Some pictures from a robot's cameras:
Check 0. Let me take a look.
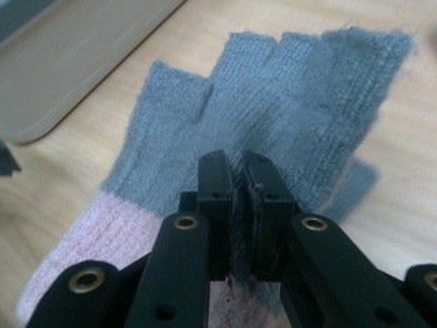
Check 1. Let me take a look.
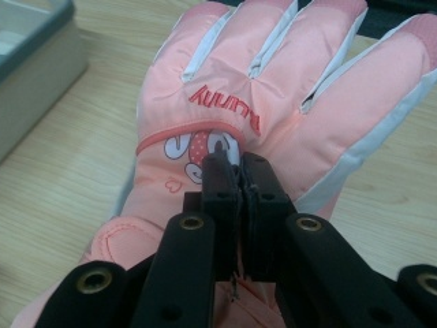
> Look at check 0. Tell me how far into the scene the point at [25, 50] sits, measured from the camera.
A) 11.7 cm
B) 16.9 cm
B)
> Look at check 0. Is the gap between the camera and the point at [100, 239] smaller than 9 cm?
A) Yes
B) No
B)
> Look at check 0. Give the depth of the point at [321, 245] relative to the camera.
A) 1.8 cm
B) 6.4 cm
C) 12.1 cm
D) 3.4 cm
B)
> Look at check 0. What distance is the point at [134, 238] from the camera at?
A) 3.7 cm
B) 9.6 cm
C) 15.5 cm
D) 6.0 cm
C)
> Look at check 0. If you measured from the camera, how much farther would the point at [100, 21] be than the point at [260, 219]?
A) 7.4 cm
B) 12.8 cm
B)
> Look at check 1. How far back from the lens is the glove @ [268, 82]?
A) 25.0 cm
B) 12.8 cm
B)
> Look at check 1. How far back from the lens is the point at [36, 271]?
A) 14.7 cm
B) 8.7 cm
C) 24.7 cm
C)
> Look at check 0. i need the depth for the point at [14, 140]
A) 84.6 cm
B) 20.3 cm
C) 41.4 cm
B)
